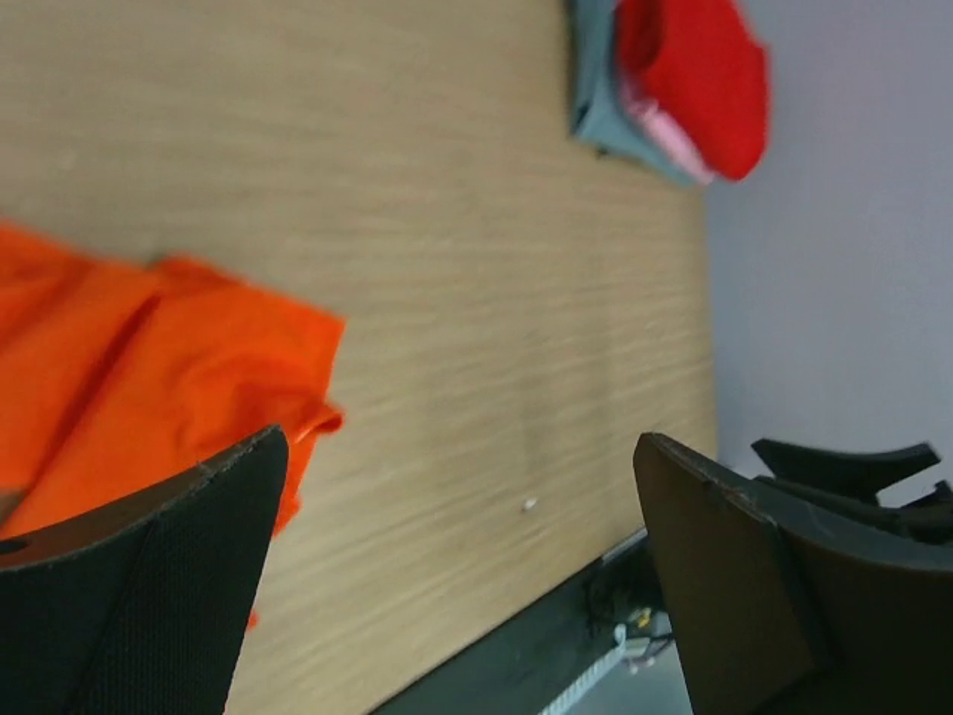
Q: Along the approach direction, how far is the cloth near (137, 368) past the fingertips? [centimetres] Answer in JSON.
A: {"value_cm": 8.9}
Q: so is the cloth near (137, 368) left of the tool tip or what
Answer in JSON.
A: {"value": true}
